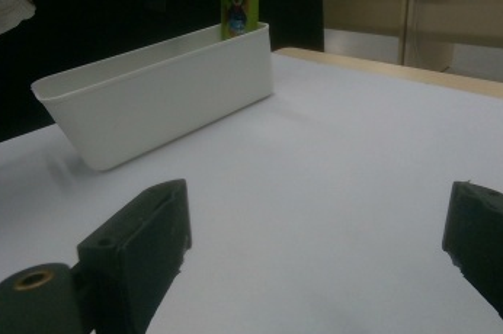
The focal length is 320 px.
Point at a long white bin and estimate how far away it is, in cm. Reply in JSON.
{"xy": [137, 98], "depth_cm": 33.9}
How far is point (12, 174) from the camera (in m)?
0.380
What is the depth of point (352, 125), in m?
0.367
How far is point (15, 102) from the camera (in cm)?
55.8
